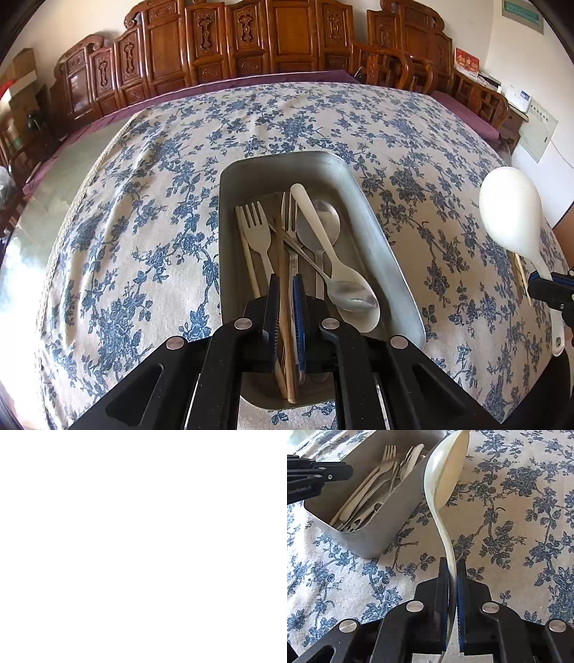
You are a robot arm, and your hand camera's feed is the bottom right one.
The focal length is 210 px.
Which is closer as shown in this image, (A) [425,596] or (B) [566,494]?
(A) [425,596]

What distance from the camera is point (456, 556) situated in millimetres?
229

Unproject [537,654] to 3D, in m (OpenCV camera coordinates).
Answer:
(0.038, 0.043, 0.066)

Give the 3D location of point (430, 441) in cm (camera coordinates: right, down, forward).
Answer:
(-0.2, -16.2, 30.6)

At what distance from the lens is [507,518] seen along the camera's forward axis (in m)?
0.243

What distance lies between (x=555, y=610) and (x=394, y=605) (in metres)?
0.160

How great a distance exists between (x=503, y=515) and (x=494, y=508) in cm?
1.5

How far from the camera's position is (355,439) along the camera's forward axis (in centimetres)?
40.5

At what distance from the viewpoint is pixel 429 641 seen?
72mm

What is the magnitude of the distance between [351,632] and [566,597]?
0.201m

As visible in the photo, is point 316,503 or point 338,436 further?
point 338,436

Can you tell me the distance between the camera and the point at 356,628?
0.071 meters

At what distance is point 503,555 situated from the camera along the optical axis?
0.220 metres

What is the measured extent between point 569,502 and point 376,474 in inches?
11.26

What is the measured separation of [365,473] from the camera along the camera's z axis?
1.046ft

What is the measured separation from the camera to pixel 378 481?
0.310 m

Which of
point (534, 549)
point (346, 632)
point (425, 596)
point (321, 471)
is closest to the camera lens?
point (346, 632)

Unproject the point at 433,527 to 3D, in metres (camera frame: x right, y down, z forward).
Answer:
(0.003, -0.023, 0.254)

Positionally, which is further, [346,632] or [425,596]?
[425,596]

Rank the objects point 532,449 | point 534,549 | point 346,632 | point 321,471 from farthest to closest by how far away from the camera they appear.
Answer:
point 532,449, point 534,549, point 321,471, point 346,632

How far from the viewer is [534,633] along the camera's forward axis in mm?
71

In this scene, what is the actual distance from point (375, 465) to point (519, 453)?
0.785 feet

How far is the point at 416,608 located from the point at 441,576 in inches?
1.15
